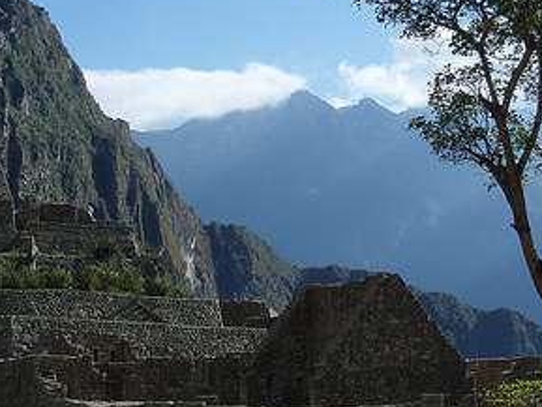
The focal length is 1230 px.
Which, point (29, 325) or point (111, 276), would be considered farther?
point (111, 276)

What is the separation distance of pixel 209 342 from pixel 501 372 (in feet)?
32.4

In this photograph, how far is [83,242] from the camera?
47387mm

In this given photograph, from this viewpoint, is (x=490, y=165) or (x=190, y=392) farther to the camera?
(x=190, y=392)

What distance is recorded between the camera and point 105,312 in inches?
1565

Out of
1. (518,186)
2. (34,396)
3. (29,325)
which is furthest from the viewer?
(29,325)

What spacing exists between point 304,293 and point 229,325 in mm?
14061

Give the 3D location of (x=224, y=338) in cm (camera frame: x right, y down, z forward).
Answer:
(-150, 435, 3979)

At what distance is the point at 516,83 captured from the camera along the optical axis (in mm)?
20913

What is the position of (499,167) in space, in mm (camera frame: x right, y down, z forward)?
(3931, -612, 20992)

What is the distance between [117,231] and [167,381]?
845 inches

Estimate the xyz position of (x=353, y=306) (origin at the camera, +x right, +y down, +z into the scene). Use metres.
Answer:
(1.99, 2.48, 29.62)

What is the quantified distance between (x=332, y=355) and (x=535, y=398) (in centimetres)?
1227

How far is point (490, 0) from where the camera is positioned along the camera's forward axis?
21313mm

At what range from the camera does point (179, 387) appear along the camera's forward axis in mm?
28926

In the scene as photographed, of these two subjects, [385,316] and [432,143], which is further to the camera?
[385,316]

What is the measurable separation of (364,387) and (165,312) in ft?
45.2

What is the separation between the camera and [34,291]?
38559mm

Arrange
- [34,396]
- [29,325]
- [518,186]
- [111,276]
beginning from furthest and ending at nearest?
1. [111,276]
2. [29,325]
3. [34,396]
4. [518,186]

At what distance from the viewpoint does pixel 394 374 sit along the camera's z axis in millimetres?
29357

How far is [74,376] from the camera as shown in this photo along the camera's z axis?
2774cm

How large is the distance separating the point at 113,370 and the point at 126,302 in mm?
12238

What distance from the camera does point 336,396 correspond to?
93.4ft
